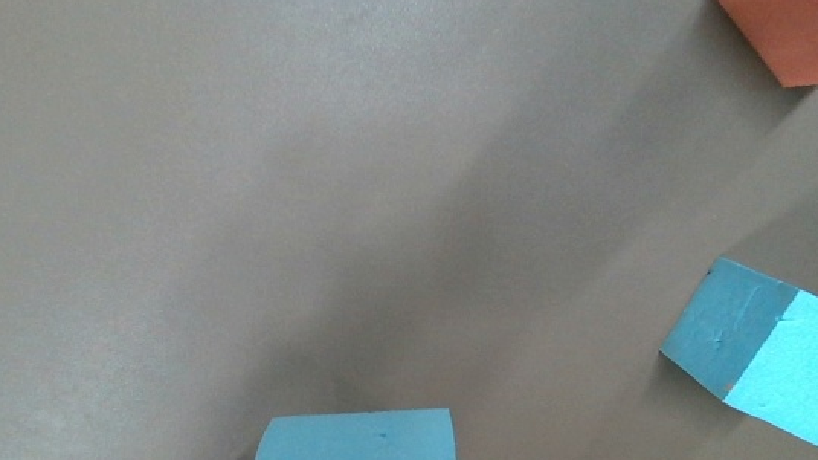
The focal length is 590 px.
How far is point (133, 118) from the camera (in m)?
0.277
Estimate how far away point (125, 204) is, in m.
0.289
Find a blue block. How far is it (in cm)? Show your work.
Position in the image: (788, 358)
Edge pixels: (745, 411), (805, 292)
Span in the image = sqrt((805 - 745)^2 + (411 - 292)^2) = 133 px
True span ≈ 5.7 cm
Depth = focal length * true span / span in the image = 590 * 5.7 / 133 = 25.3 cm
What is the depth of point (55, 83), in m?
0.272
